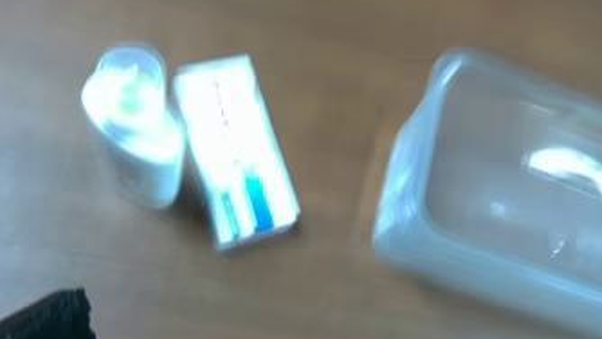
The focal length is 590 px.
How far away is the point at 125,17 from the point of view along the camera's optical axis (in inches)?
17.10

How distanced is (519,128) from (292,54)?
0.200m

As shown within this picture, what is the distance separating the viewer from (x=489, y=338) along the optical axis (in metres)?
0.410

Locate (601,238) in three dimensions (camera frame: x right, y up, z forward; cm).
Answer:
(24.4, -5.7, 45.6)

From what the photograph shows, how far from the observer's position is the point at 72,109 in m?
0.404

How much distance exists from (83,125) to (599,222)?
15.65 inches

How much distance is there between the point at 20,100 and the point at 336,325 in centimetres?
25.0

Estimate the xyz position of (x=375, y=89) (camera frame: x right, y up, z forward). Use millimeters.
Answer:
(60, 64, 459)

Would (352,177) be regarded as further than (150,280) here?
Yes

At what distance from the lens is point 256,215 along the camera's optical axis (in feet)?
1.249

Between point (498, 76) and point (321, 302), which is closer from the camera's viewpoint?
point (321, 302)

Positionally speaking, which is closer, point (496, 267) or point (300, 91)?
point (496, 267)

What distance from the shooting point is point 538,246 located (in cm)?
44.2

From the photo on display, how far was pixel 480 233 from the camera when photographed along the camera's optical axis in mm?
435

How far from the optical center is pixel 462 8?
509 mm

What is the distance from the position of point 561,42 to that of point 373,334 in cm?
32.7

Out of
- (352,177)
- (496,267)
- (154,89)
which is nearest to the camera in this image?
(154,89)

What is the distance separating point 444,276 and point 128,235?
211mm

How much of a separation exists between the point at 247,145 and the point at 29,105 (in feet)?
0.464

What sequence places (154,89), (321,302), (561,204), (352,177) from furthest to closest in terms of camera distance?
1. (561,204)
2. (352,177)
3. (321,302)
4. (154,89)

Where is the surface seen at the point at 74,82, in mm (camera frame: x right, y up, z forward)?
(-150, 60, 411)

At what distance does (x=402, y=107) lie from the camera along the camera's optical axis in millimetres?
458

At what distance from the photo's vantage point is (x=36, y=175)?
0.385 metres
